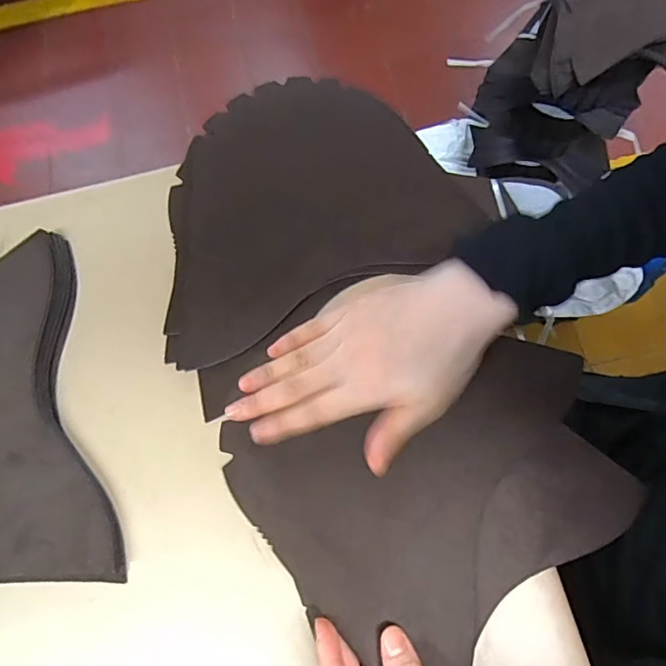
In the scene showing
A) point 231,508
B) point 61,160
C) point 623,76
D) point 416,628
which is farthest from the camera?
point 61,160

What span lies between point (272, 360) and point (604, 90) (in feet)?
2.649

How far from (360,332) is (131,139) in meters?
1.321

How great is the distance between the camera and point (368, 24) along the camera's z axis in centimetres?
152.9

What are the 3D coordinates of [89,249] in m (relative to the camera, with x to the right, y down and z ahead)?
(-0.189, -0.065, 0.386)

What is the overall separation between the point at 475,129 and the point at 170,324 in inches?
36.17

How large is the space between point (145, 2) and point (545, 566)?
1.738m

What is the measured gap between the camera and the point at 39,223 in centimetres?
39.6

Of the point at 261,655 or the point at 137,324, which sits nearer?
the point at 261,655

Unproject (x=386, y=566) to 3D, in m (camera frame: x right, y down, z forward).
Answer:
(0.032, 0.139, 0.294)

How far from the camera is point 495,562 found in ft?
0.962

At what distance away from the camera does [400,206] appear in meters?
0.359

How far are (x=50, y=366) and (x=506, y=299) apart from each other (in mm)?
312

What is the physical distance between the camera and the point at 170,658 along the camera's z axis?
0.965ft

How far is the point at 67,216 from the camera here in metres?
0.396

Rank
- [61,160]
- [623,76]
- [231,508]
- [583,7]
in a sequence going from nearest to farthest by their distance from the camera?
[231,508] < [583,7] < [623,76] < [61,160]

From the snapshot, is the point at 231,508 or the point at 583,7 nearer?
the point at 231,508

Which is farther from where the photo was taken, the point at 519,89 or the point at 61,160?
the point at 61,160

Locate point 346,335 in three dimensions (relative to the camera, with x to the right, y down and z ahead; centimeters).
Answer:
(0.9, 0.2, 32.3)

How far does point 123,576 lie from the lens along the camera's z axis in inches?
12.01

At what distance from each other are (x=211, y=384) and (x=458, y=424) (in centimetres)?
16.6

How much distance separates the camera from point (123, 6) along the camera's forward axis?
1.475m

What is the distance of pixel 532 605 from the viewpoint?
28.3cm
